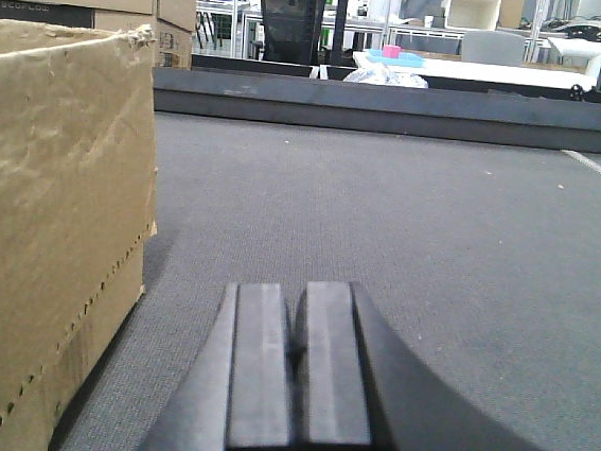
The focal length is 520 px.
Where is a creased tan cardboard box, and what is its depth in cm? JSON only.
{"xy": [48, 207], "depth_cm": 23.3}
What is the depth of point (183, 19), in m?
1.152
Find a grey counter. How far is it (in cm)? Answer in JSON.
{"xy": [399, 218], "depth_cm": 59.3}
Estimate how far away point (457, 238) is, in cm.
55.1
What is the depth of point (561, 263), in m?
0.518
